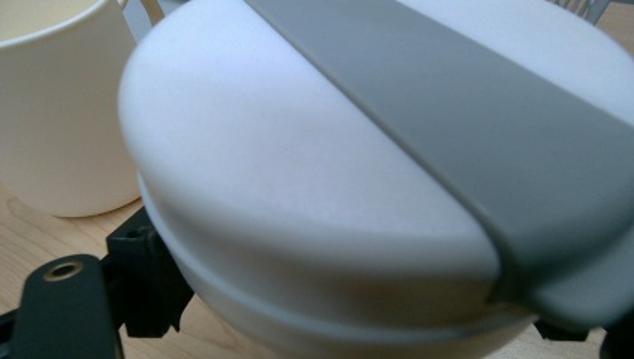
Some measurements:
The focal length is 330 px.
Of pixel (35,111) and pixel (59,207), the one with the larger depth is pixel (59,207).
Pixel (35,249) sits 15.8 centimeters from the camera.
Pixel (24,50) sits 11.0 centimeters from the camera.
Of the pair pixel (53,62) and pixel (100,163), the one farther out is pixel (100,163).
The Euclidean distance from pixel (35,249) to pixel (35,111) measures 7.6 centimeters.
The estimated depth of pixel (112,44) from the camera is 13.3 centimeters.
